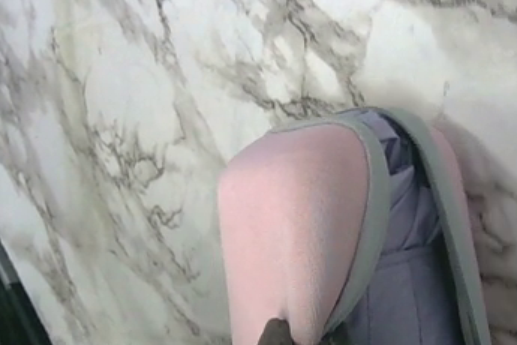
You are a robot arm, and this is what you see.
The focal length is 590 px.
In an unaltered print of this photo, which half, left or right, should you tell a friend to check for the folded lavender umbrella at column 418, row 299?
right
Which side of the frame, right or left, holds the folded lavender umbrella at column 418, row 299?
right
